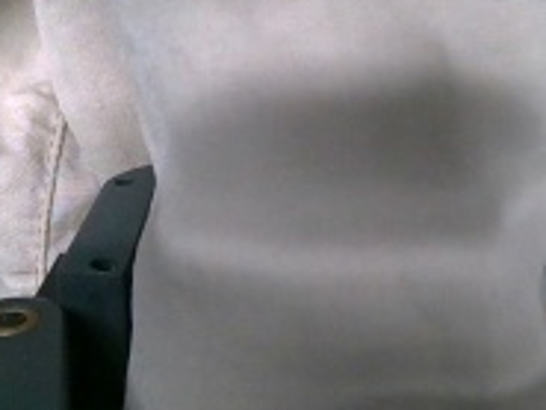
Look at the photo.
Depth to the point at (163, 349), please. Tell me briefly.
7.1 centimeters from the camera.
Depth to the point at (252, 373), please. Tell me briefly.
6.6 centimeters from the camera.
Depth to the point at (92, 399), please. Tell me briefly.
8.1 centimeters from the camera.
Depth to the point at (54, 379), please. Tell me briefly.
6.6 centimeters from the camera.
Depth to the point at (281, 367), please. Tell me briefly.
6.6 centimeters from the camera.
